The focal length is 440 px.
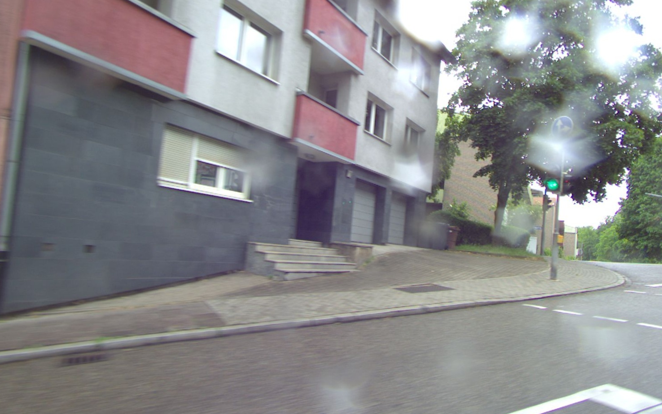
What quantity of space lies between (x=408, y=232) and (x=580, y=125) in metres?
8.31

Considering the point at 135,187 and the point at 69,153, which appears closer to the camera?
the point at 69,153

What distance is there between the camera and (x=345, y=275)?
10649mm

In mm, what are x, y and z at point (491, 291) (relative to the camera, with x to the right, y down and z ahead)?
(3394, 1719, 9267)

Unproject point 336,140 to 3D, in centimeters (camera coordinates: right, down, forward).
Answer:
(17, -182, 1267)

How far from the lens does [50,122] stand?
22.5 feet

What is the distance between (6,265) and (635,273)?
16.2m

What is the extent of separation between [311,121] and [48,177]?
6293 mm

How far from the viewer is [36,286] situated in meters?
6.71

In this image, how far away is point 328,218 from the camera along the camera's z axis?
43.3 feet

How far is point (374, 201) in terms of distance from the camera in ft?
52.6

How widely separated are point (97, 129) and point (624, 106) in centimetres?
1696

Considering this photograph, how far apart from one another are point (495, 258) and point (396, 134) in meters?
5.46

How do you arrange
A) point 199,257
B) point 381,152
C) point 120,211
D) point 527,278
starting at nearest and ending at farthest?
point 120,211 → point 199,257 → point 527,278 → point 381,152

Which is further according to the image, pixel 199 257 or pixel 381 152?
pixel 381 152

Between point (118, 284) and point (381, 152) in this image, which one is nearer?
point (118, 284)

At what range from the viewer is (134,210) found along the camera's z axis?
7.97 meters

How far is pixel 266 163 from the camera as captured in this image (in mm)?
10803

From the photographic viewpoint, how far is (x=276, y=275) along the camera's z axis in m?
9.62

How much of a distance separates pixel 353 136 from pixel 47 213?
8.83 m

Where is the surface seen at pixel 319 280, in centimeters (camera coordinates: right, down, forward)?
(-25, 157, 978)

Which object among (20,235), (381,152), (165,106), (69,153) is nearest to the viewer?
(20,235)

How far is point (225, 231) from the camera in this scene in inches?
387
